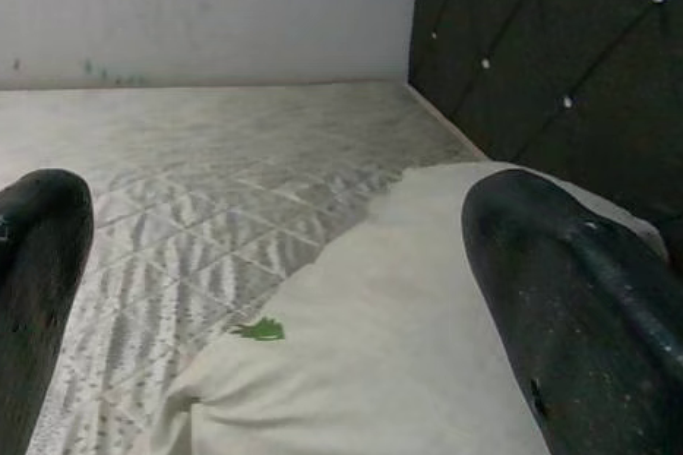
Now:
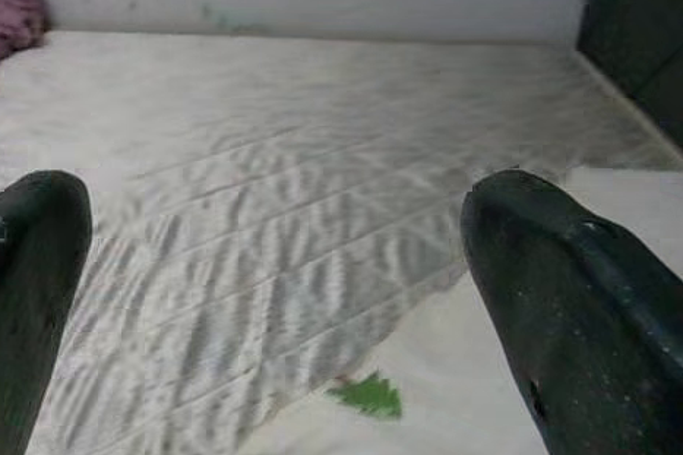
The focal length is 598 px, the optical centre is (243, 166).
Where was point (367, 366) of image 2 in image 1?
[258, 316]
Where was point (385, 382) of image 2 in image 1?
[272, 321]
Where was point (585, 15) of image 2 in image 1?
[411, 55]
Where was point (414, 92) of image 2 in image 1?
[281, 126]
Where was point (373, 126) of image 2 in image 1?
[249, 156]
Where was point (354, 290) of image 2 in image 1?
[245, 283]
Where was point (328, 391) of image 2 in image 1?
[231, 332]
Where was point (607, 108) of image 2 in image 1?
[433, 128]
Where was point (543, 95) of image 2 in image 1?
[384, 121]
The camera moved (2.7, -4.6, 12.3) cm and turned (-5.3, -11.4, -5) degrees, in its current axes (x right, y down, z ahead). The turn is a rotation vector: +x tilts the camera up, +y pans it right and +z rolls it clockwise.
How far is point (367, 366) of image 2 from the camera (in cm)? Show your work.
Match in image 1: (258, 316)
Lens distortion: small
Corrected for the turn = (258, 316) rotated by (5.3, 11.4, 5) degrees = (367, 267)
Shift in y = 267 − 366 = -99 px
Pixels from centre = 267 − 166 = 101 px
Depth = (focal length × move down − pixels from centre × move ahead) ÷ shift = (598 × (-4.6) − 101 × 12.3) ÷ (-99) = (-2750.8 − 1242.3) ÷ (-99) = -3993.1 ÷ (-99) = 40.3 cm
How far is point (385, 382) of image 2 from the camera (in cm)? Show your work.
Match in image 1: (272, 321)
Lens distortion: small
Corrected for the turn = (272, 321) rotated by (5.3, 11.4, 5) degrees = (381, 274)
Shift in y = 274 − 382 = -108 px
Pixels from centre = 274 − 166 = 108 px
Depth = (focal length × move down − pixels from centre × move ahead) ÷ shift = (598 × (-4.6) − 108 × 12.3) ÷ (-108) = (-2750.8 − 1328.4) ÷ (-108) = -4079.2 ÷ (-108) = 37.8 cm
